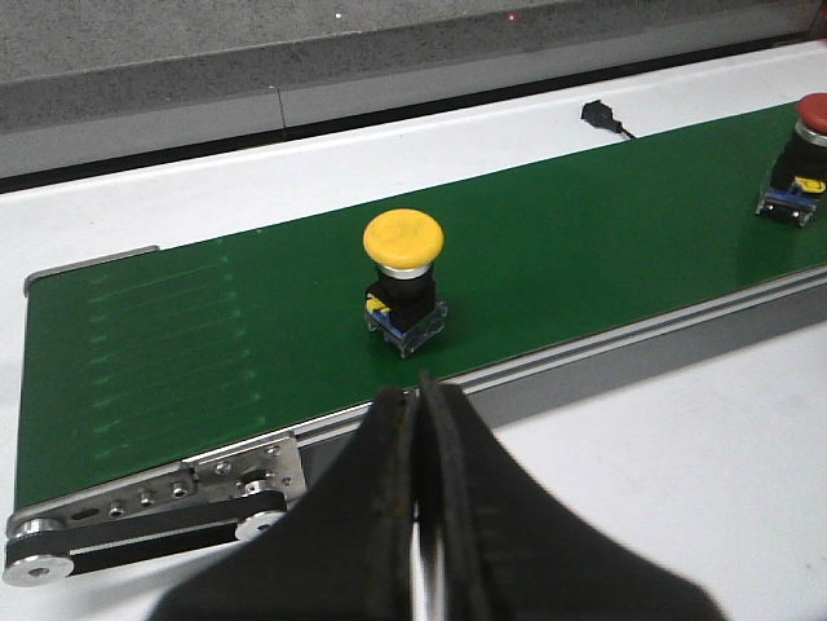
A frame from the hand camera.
0.7 inches wide hole, the yellow button near (403,238) pass or not
Answer yes or no.
=> No.
For the log: distance between the yellow button near (403,238) and the round red button near (808,104) (inches)? Tell me briefly.
=> The distance is about 10.0 inches.
